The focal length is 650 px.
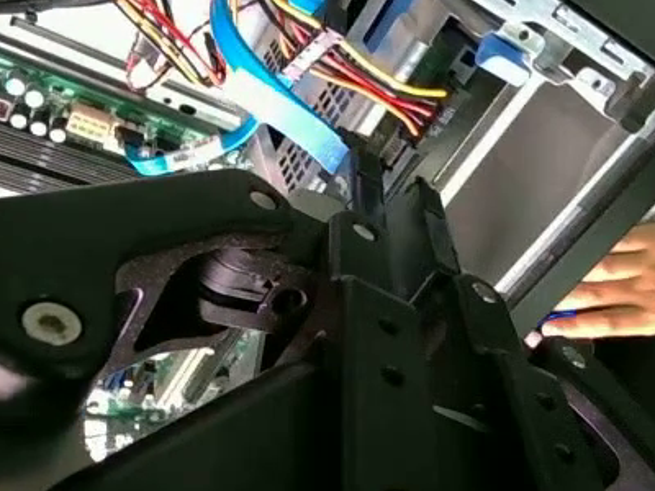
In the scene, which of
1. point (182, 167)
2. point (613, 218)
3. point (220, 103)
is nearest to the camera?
point (613, 218)

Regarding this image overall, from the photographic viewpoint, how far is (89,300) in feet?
0.246

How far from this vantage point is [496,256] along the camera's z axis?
282mm

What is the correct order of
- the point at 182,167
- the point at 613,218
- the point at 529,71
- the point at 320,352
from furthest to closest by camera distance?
the point at 182,167, the point at 613,218, the point at 529,71, the point at 320,352

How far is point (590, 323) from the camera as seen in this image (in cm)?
48.5

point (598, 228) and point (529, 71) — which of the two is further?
point (598, 228)

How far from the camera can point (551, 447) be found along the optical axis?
0.085 meters

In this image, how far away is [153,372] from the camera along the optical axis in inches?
17.73

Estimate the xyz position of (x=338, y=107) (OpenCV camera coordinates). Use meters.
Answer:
(0.004, -0.051, 0.239)

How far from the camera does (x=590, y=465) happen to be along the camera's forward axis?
0.280ft

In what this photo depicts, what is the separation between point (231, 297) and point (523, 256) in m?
0.162

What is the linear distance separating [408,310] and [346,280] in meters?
0.011

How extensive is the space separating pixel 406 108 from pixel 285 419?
0.142m

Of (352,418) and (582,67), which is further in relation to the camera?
(582,67)

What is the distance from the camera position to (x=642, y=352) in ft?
2.317

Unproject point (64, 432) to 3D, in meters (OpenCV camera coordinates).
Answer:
(-0.029, 0.021, 0.072)

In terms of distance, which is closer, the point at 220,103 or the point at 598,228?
the point at 598,228

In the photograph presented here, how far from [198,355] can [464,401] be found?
0.361 m

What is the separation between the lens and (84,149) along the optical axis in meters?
0.334

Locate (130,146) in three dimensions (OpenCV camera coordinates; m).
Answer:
(-0.097, -0.049, 0.321)

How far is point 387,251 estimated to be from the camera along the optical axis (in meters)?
0.119

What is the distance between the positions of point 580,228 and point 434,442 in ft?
0.591

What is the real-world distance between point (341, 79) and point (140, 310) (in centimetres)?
11.8
